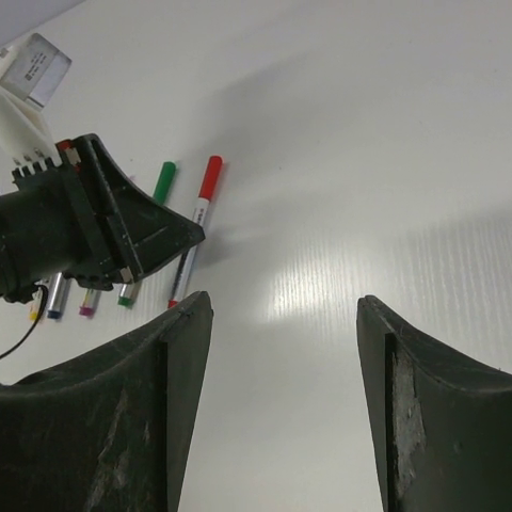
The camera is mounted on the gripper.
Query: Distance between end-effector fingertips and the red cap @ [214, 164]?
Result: about 0.257 meters
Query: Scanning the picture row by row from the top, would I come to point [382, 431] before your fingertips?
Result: no
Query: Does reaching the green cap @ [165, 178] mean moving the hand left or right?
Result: left
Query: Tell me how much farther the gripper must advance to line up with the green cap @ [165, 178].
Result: about 0.224 meters
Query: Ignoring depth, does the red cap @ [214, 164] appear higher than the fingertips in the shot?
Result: yes
